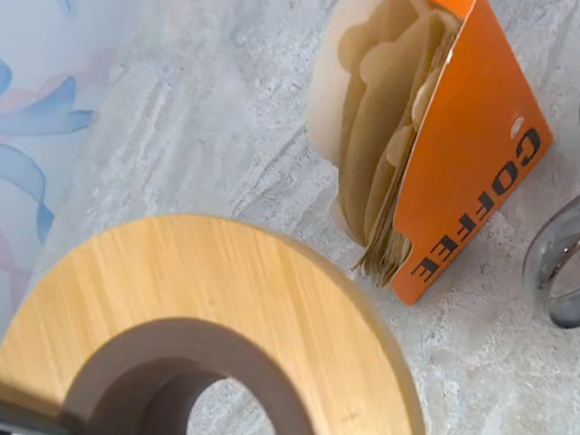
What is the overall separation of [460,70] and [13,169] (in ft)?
1.777

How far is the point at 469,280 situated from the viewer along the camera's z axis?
30.5 centimetres

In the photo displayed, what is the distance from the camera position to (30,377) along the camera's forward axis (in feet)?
0.480

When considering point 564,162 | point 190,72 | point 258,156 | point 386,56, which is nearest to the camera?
point 386,56

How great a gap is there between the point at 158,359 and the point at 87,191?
0.479 meters

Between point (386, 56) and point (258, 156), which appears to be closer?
point (386, 56)

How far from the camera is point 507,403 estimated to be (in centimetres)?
26.6

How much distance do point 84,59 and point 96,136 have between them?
0.119 metres

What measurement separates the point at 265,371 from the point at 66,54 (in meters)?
0.624

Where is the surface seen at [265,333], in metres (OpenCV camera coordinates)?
(-0.005, 0.023, 0.127)

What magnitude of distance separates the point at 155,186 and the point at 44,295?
0.385m

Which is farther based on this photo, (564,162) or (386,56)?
(564,162)

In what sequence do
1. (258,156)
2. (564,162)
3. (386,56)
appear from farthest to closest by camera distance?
(258,156) > (564,162) > (386,56)

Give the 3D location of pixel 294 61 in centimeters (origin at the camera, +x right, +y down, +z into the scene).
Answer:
(0.8, -10.0, 46.4)

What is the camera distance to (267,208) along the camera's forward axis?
0.431 meters

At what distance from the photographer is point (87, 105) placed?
70.8 cm

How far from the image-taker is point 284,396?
0.124 m

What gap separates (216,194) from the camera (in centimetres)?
47.2

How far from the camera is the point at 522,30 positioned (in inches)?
13.34

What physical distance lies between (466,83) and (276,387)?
15.0 centimetres

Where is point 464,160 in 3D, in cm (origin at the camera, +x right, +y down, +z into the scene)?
(7.5, -2.3, 25.8)

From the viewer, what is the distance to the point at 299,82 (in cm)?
45.3
